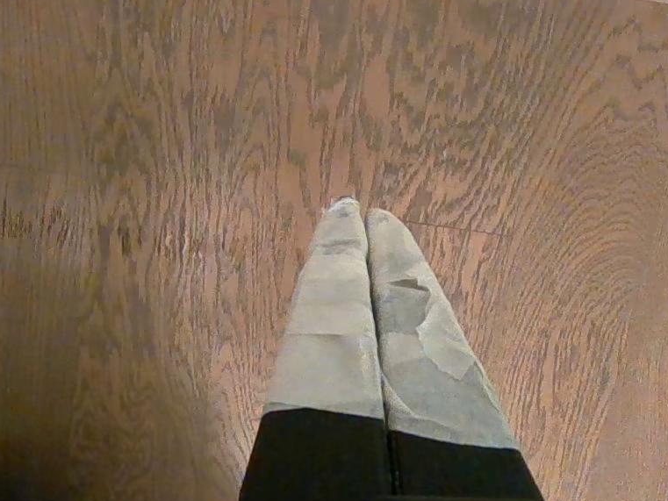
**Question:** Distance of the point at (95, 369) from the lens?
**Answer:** 54.7cm

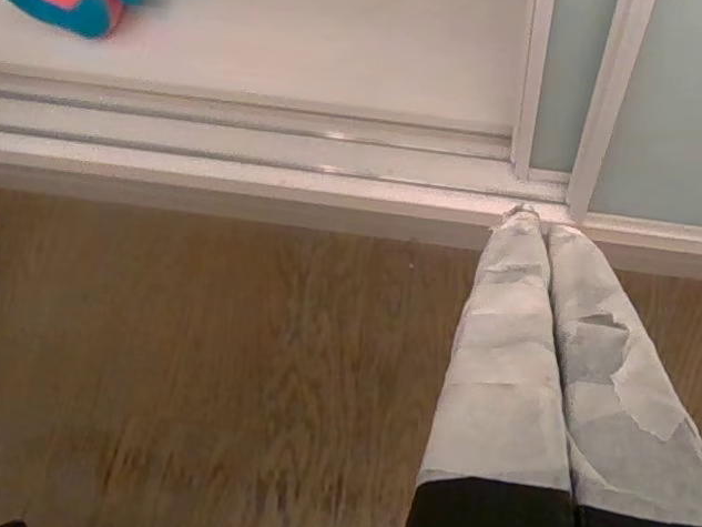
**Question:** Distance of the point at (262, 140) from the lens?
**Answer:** 78.1cm

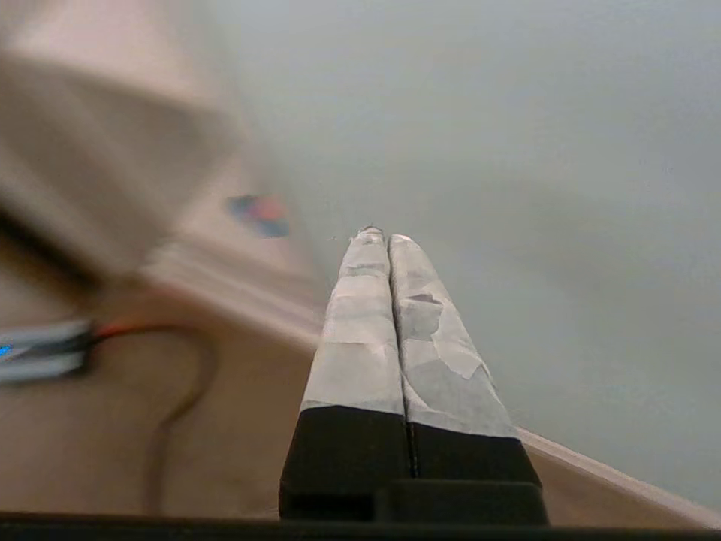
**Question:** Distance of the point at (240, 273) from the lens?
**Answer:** 94.6cm

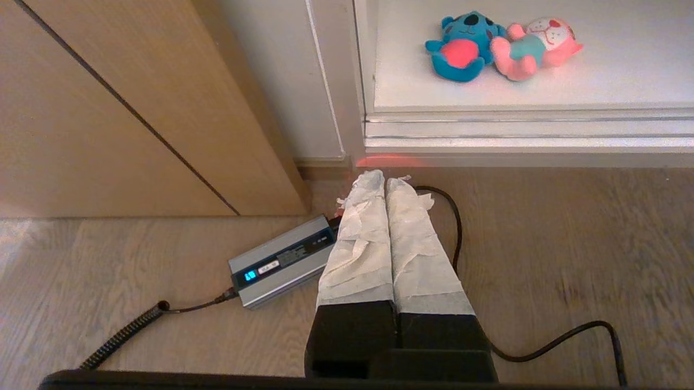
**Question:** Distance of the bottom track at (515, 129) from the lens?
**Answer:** 75.8cm

